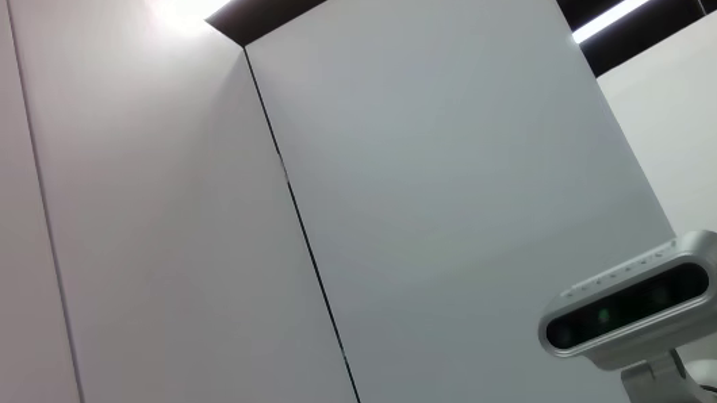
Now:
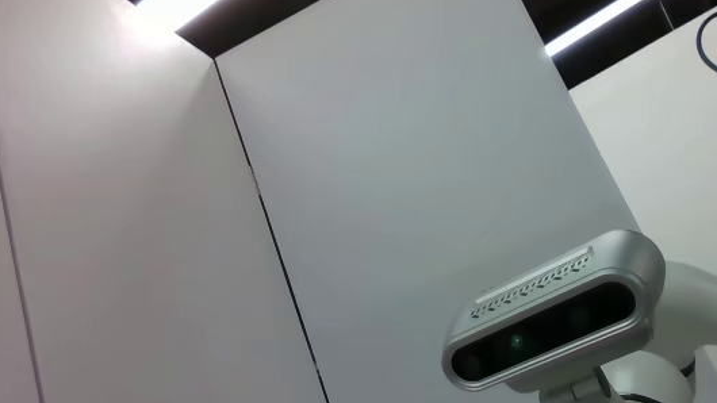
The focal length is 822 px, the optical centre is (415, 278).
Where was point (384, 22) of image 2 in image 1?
[412, 9]
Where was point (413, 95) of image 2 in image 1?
[440, 82]
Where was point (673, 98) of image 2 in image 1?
[704, 84]
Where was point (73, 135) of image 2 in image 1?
[107, 123]
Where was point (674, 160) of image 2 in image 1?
[705, 147]
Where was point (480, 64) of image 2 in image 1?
[508, 51]
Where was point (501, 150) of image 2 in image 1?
[528, 138]
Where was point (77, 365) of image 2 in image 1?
[112, 348]
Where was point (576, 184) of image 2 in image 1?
[604, 172]
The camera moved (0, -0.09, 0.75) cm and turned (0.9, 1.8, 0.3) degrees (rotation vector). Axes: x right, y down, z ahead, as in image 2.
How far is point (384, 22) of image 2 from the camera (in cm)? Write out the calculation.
In image 1: (412, 9)
Lens distortion: small
Without the rotation = (412, 9) rotated by (-0.9, -1.8, -0.3) degrees = (385, 23)
Disparity in x = 385 - 384 = 1 px, too small to triangulate
Depth: about 121.4 cm
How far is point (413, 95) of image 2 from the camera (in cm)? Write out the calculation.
In image 1: (440, 82)
Lens distortion: small
Without the rotation = (440, 82) rotated by (-0.9, -1.8, -0.3) degrees = (413, 96)
Disparity in y = 96 - 95 = 1 px, too small to triangulate
Depth: about 117.2 cm
